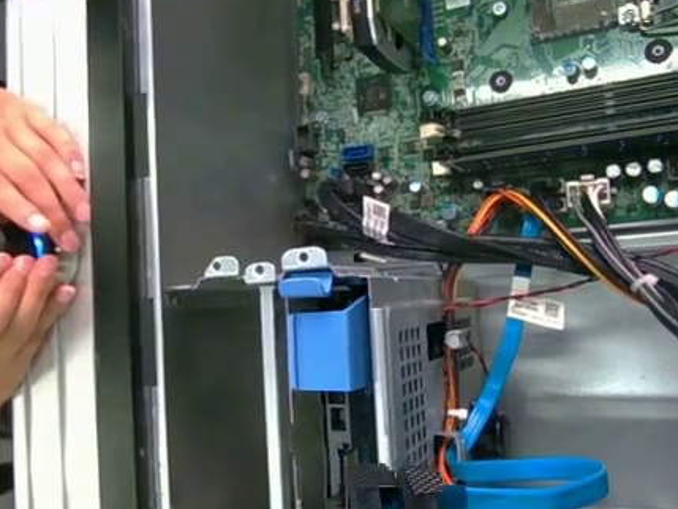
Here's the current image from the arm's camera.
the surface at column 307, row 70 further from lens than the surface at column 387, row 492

Yes.

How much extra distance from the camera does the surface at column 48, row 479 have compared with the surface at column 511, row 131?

Around 18.1 centimeters.

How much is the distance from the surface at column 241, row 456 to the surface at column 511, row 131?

Around 20.8 centimeters.

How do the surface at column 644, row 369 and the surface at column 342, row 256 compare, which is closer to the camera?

The surface at column 644, row 369.

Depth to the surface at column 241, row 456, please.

Around 29.8 centimeters.

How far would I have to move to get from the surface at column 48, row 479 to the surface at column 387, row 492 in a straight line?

Around 44.0 centimeters.

